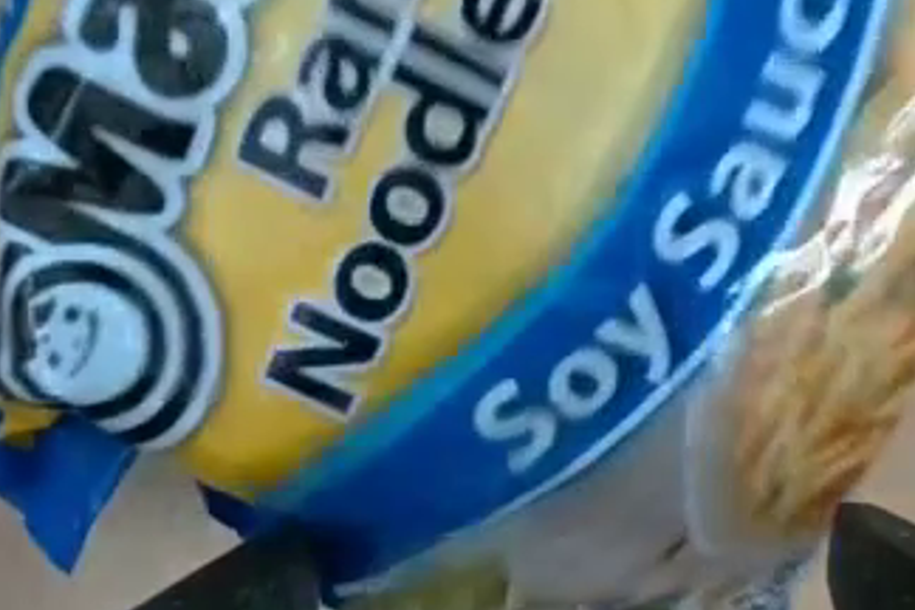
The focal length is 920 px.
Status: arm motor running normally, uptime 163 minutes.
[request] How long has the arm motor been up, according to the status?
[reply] 163 minutes
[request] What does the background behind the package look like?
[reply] The little that shows is a plain, pinkish-beige surface.
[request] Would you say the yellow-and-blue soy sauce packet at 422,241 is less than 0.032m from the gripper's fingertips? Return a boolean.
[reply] False
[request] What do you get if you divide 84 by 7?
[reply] 84 divided by 7 is 12.
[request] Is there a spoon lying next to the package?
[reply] No, there is no spoon in view.
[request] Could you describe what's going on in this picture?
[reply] A shiny plastic food package fills most of the view, tilted so its lettering runs diagonally. It is mainly yellow and blue with printed words and a picture of food, and dark gripper tips show at the bottom edge.
